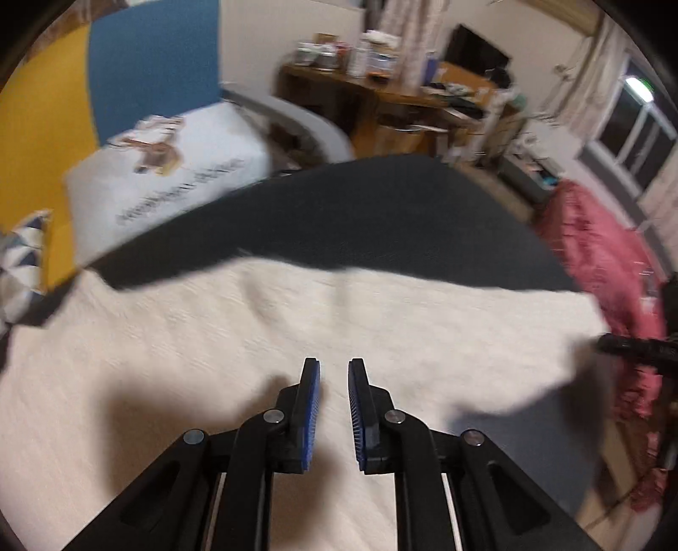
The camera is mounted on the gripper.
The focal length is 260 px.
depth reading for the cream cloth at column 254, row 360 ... 6.1 in
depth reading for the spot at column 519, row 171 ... 67.8 in
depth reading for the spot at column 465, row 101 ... 42.7 in
